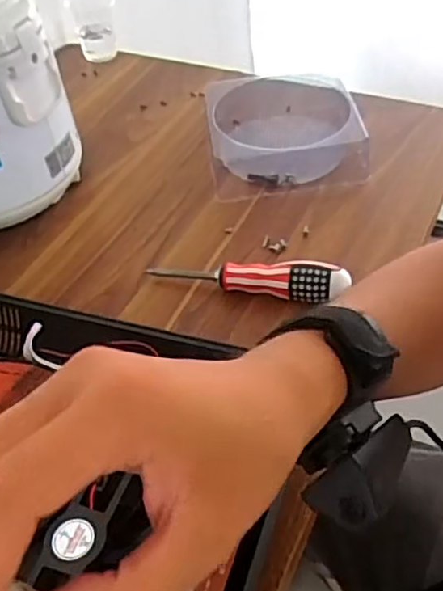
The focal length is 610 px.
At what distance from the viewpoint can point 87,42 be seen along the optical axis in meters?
0.947

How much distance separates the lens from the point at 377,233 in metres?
0.601

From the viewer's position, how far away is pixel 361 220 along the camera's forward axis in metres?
0.615

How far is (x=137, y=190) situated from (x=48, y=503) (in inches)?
22.06

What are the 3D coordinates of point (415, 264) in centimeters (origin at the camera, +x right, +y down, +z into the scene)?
(11.0, -1.7, 33.8)

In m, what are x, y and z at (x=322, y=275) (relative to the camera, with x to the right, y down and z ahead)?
(0.089, -0.017, 0.525)

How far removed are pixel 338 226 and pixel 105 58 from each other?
21.41 inches

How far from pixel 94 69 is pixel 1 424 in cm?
84.7

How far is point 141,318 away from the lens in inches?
21.77

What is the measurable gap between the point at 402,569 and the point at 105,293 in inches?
14.91

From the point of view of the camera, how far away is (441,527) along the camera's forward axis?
21.61 inches

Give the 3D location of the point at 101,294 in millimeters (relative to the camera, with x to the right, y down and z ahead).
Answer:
(-110, 1, 575)

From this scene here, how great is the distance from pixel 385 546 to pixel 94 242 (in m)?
0.413

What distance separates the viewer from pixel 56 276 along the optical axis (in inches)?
23.79

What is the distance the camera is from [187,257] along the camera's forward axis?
24.02 inches

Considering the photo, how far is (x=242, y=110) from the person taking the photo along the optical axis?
0.766 metres

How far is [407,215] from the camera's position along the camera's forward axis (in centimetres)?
61.4
